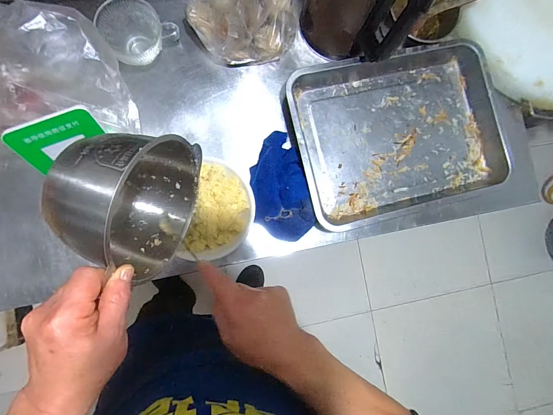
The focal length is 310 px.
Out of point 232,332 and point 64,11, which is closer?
point 232,332

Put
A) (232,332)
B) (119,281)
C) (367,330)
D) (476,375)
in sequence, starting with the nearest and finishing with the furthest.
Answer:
(119,281) < (232,332) < (367,330) < (476,375)

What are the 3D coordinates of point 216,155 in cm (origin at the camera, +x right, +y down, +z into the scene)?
(-10.8, -9.3, 55.9)

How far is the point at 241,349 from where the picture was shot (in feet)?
1.146

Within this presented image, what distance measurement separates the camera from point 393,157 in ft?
1.979

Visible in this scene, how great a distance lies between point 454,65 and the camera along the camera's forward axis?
0.634 m

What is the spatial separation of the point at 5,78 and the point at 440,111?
732 millimetres

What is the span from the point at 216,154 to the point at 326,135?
0.209 metres

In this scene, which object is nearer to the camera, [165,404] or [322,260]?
[165,404]

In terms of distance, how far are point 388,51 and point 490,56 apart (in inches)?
10.40

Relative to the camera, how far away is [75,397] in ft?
0.885

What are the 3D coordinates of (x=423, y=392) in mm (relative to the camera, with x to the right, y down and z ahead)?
(965, 1218, 2041)

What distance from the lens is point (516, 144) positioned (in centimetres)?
63.7

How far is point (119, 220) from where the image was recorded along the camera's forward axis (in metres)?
0.428

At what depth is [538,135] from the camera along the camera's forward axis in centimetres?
164.3

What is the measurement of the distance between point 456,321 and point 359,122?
154.0 centimetres

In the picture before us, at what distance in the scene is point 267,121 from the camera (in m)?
0.583

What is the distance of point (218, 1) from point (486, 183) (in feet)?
1.975

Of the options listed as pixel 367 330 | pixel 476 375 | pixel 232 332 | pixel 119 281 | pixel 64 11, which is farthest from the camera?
pixel 476 375

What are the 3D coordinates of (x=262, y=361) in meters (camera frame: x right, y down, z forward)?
(-0.016, 0.173, 0.348)

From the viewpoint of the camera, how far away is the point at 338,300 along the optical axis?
1.493 metres

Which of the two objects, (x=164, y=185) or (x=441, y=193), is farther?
(x=441, y=193)

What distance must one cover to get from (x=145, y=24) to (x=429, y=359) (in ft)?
7.349
